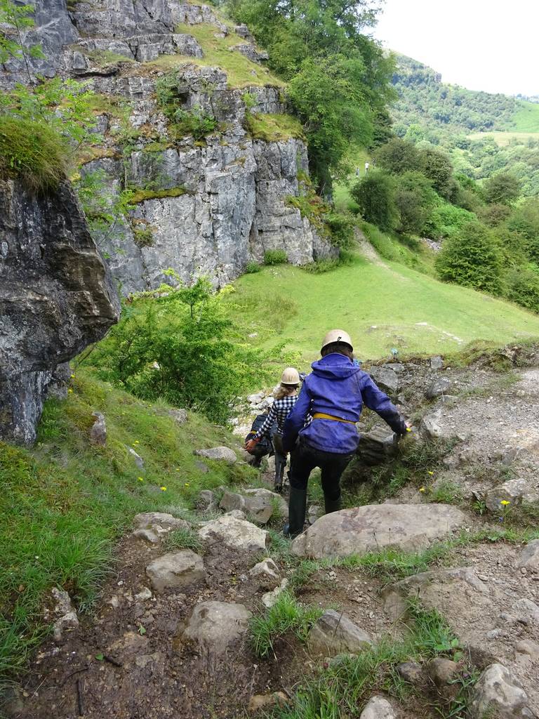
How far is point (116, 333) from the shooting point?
28.1 feet

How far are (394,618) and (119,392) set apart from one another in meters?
5.42

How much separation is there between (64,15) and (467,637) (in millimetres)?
32816

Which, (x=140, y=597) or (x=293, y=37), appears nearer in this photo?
(x=140, y=597)

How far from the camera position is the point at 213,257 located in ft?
78.4

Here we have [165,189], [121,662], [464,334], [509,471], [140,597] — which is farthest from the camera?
[165,189]

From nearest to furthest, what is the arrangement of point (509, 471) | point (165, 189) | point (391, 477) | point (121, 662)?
1. point (121, 662)
2. point (509, 471)
3. point (391, 477)
4. point (165, 189)

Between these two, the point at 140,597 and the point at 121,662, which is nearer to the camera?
the point at 121,662

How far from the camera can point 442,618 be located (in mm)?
2557

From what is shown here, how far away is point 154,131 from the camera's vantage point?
23391 mm

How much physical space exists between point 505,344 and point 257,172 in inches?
804

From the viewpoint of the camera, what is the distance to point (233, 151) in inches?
933

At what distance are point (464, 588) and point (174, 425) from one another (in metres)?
4.86

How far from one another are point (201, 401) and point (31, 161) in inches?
251

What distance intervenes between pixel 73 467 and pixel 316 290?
65.3 ft

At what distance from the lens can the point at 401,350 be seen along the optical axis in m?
16.2

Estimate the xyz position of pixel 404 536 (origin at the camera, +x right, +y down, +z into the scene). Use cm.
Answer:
(108, 142, 365)

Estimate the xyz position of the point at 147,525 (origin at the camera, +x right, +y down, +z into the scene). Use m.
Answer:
(-0.96, 1.30, 3.57)

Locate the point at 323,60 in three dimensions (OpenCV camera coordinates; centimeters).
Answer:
(332, -1850, 2809)

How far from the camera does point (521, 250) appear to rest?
3494 cm

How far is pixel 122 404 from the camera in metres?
6.60

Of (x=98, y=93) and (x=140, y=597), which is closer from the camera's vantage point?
(x=140, y=597)

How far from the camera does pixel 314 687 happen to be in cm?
219
